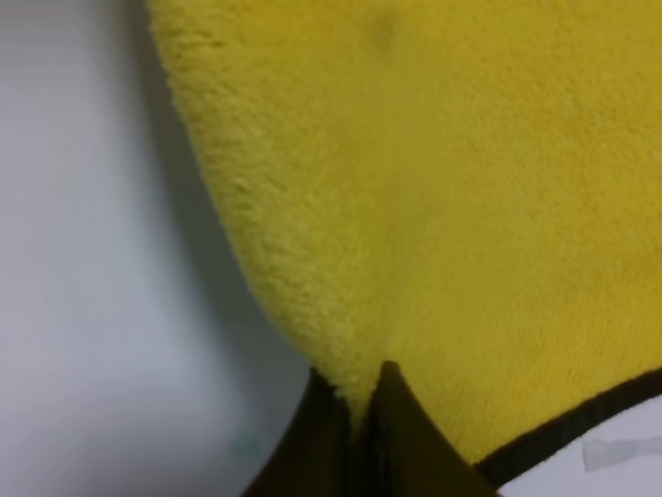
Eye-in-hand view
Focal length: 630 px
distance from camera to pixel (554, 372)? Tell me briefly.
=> 176 mm, roughly.
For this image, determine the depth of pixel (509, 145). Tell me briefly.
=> Pixel (509, 145) sits about 166 mm away.
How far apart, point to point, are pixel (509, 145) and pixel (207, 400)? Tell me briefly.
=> Roughly 104 mm in a straight line.
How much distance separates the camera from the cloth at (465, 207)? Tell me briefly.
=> Close to 165 mm.
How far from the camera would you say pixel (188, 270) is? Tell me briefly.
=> 159 mm from the camera.
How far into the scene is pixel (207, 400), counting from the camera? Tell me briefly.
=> Looks like 169 mm.
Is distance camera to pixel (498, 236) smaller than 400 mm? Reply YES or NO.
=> YES
